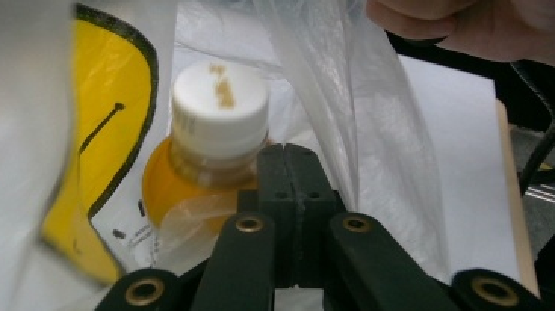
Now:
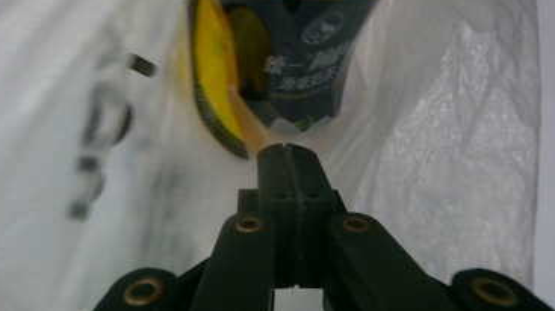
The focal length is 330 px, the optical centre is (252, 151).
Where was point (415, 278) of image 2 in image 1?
on the gripper
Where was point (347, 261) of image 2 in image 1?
on the gripper
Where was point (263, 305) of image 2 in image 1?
on the gripper
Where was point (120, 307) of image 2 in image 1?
on the gripper
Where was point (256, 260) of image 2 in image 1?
on the gripper
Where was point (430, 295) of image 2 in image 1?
on the gripper
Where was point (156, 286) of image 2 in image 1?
on the gripper
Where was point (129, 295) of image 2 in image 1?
on the gripper
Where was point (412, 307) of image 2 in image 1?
on the gripper
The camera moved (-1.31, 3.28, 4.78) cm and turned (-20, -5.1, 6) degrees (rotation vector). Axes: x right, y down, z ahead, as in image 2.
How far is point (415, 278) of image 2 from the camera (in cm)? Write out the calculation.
In image 1: it moves with the camera, so can't triangulate
Depth ≈ 5.6 cm
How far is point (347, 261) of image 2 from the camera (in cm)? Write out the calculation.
In image 1: it moves with the camera, so can't triangulate
Depth ≈ 6.3 cm
